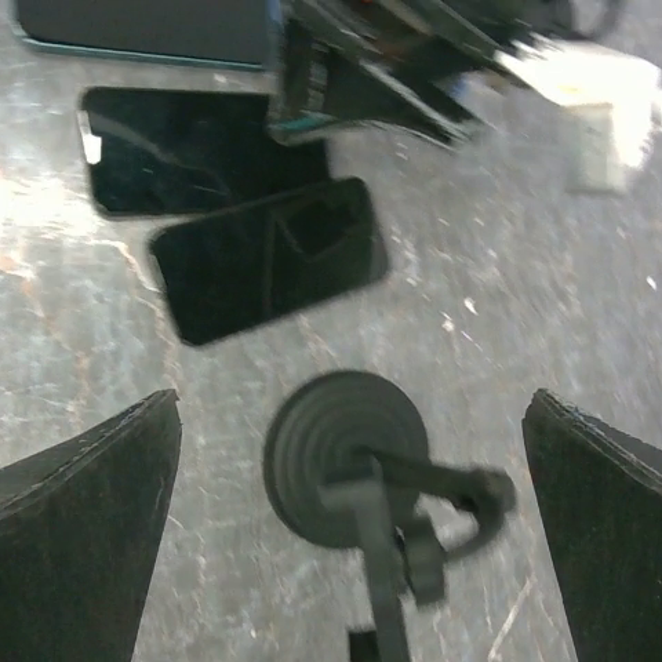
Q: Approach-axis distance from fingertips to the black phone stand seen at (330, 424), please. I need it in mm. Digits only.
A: 105
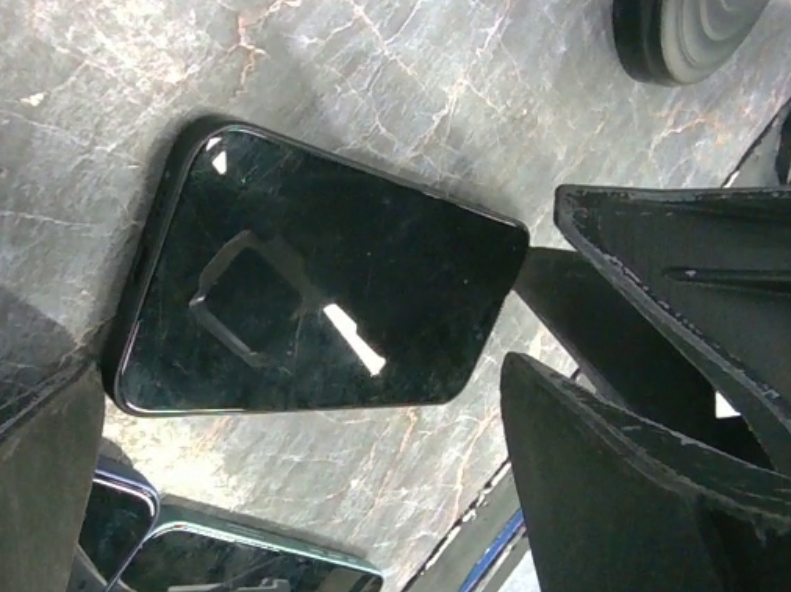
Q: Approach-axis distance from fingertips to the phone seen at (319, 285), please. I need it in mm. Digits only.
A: 34
